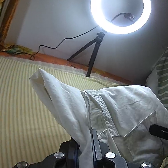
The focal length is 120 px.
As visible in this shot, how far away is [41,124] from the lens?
239 millimetres

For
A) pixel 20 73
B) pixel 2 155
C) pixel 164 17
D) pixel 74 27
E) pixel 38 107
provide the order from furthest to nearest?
pixel 164 17 → pixel 74 27 → pixel 20 73 → pixel 38 107 → pixel 2 155

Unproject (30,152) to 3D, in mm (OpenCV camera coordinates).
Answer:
(-101, 124, 178)

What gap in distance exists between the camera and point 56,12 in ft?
1.299

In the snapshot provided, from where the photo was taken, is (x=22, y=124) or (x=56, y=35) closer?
(x=22, y=124)

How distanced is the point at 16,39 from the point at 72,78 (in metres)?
0.286

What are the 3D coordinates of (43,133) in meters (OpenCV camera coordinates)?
(-0.085, 0.102, 0.224)

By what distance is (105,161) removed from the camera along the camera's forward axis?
0.068 metres

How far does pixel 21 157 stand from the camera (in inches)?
6.38

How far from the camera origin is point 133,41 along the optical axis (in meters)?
0.609

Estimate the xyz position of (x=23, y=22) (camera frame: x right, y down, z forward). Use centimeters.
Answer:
(-22.9, -24.5, 37.7)

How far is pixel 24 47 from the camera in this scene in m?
0.444

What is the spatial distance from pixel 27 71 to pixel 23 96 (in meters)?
0.108

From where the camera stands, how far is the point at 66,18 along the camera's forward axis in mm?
428

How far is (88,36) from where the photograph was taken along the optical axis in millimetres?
507

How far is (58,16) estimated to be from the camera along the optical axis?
1.347ft

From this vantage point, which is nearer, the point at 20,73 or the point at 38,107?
the point at 38,107

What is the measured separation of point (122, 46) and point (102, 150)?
626mm

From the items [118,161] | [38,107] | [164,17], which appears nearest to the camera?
[118,161]

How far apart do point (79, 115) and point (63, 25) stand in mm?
434

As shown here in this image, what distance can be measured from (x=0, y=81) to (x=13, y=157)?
0.659 ft

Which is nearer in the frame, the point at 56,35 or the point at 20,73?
the point at 20,73

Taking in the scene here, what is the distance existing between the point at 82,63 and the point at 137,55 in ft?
1.190
